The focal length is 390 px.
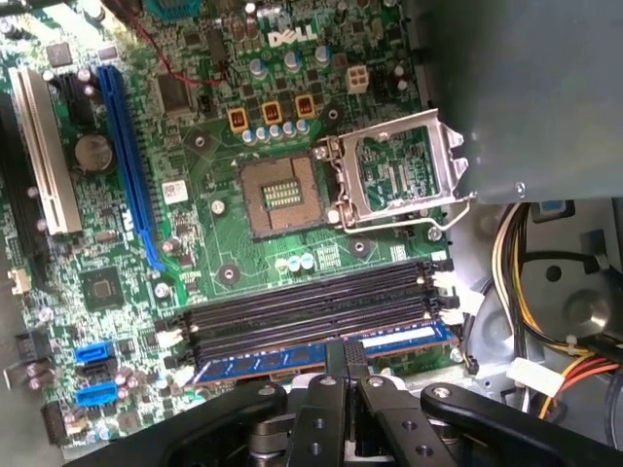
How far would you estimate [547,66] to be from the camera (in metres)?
0.12

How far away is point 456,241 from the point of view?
0.754ft

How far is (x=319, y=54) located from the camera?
205 millimetres

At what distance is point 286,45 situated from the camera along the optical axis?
0.21 meters

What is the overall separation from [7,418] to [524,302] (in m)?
0.29

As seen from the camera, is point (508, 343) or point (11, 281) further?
point (508, 343)

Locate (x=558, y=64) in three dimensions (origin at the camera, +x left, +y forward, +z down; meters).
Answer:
(-0.076, 0.118, -0.054)

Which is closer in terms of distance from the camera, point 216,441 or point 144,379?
point 216,441

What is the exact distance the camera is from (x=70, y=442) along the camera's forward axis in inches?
8.71

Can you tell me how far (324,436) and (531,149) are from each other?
0.401ft

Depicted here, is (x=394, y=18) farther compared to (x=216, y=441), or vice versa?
(x=394, y=18)

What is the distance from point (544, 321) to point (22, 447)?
303mm

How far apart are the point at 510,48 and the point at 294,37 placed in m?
0.12

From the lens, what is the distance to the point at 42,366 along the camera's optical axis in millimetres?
212

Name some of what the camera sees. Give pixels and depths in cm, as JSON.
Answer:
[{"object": "ram", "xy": [293, 362], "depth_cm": 19.2}, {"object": "processor socket", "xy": [282, 195], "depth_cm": 21.5}]

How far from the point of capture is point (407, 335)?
0.19 metres

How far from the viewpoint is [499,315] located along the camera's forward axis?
0.770ft

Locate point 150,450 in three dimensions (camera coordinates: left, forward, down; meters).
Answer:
(0.033, 0.077, 0.043)
